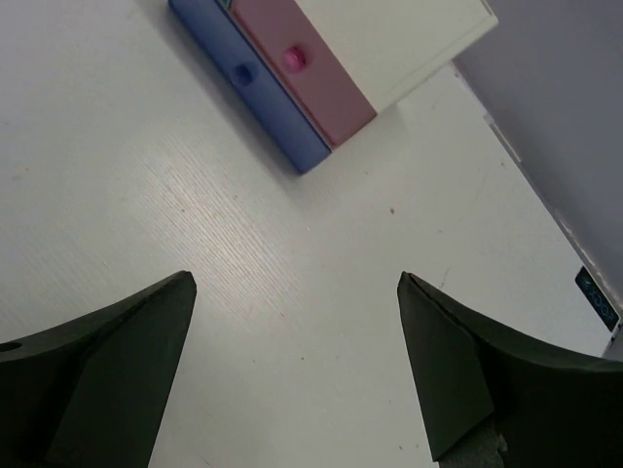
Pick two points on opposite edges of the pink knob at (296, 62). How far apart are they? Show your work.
Real span ≈ 1.8 cm
Edges: (289, 48), (300, 70)
Span in the image = √((300 - 289)² + (70 - 48)²) = 25 px
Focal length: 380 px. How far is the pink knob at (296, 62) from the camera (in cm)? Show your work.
Distance from the camera = focal length × real span / span in the image = 380 × 1.8 / 25 = 27.4 cm
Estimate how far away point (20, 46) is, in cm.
33.8
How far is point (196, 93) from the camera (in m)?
0.390
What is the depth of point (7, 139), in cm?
32.5
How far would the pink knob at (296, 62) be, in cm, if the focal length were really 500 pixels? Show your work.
Distance from the camera = focal length × real span / span in the image = 500 × 1.8 / 25 = 36.0 cm
